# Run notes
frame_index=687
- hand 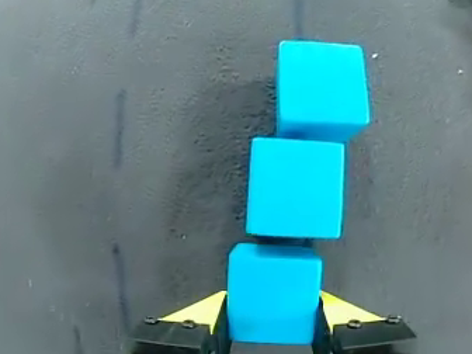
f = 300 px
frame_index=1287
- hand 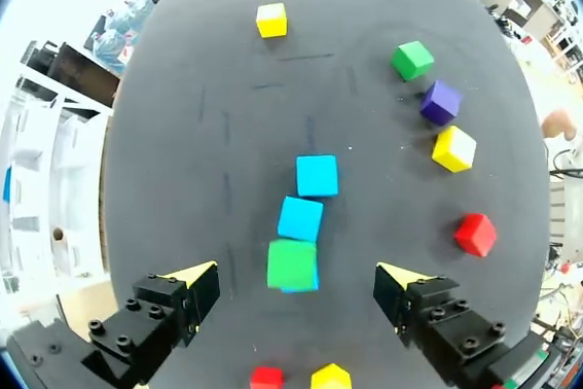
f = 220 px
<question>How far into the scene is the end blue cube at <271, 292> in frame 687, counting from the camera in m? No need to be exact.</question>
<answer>0.09</answer>
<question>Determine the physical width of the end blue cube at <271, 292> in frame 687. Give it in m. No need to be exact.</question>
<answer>0.03</answer>
